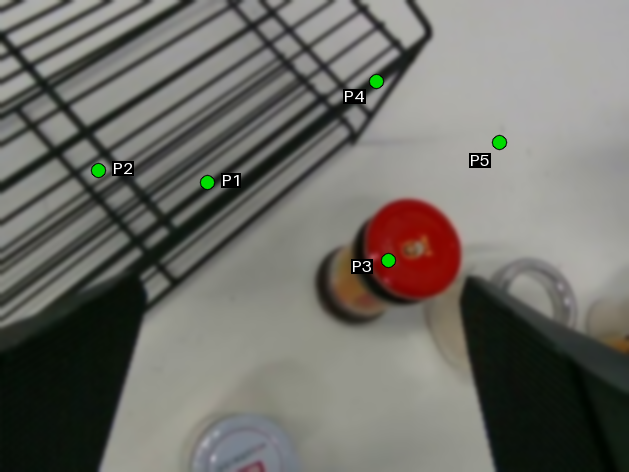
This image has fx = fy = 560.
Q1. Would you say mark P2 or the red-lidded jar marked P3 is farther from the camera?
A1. mark P2

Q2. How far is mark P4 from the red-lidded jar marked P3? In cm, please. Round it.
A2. 13cm

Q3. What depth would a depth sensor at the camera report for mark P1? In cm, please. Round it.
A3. 47cm

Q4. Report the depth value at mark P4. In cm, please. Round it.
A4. 38cm

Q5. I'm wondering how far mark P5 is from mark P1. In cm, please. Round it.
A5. 30cm

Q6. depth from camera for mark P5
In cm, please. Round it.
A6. 57cm

